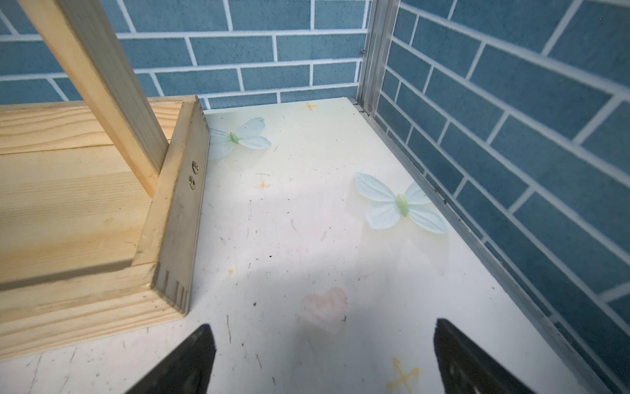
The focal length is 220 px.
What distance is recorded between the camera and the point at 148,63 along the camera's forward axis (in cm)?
32.8

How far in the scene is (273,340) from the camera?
0.160m

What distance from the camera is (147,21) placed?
0.980ft

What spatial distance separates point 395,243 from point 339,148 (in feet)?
0.507

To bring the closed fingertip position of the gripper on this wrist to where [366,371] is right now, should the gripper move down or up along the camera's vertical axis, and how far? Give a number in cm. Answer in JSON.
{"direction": "down", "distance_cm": 5.6}

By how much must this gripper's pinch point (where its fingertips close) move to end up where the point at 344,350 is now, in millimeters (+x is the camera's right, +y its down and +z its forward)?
(18, 46, 63)

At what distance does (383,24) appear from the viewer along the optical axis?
364 mm

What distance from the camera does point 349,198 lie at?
0.846 feet

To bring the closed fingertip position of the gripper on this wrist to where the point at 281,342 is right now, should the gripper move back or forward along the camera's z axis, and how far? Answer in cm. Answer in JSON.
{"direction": "forward", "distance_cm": 6.4}

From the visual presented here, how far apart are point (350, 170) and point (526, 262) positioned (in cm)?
21.5

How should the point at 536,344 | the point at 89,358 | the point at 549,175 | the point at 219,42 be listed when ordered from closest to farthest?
the point at 89,358, the point at 536,344, the point at 549,175, the point at 219,42

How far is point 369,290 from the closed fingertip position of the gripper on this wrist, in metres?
0.105

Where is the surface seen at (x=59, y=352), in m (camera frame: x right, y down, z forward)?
(-0.173, 0.092, 0.148)

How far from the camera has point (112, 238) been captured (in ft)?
0.658

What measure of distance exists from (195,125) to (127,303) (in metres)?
0.184

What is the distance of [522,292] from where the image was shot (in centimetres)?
24.7

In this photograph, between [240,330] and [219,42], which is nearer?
[240,330]

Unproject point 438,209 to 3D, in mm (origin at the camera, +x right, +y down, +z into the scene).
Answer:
(139, 6, 255)

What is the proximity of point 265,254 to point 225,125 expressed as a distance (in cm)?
22.5

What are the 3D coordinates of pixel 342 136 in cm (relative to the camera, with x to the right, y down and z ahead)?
(3.8, -9.6, 33.9)

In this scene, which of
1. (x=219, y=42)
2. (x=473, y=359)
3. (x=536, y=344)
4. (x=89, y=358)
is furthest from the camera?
(x=219, y=42)

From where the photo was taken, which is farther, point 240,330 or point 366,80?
point 366,80

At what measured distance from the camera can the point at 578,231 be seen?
0.196 m

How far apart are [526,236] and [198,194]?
1.145ft

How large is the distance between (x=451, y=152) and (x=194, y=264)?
13.18 inches

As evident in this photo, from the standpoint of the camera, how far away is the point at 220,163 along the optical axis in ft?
0.925

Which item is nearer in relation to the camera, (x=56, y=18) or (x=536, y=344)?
(x=56, y=18)
